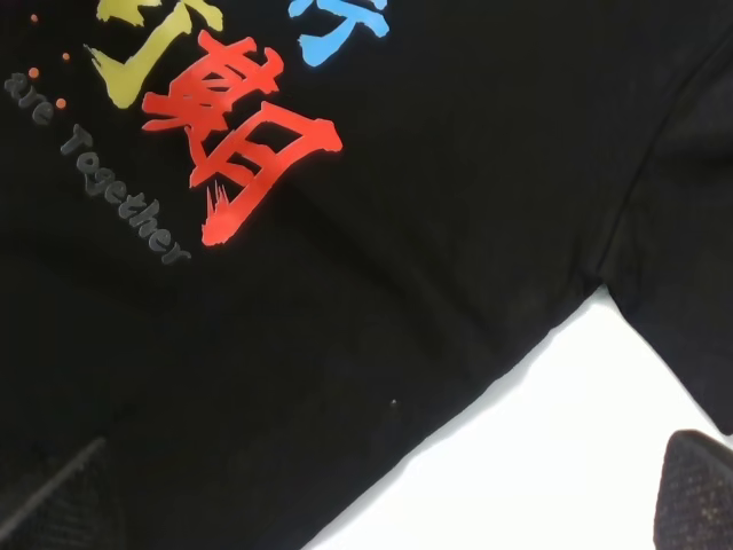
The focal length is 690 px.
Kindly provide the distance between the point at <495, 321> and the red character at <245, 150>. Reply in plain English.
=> Roughly 4.6 inches in a straight line.
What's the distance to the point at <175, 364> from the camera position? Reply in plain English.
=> 10.5 inches from the camera.
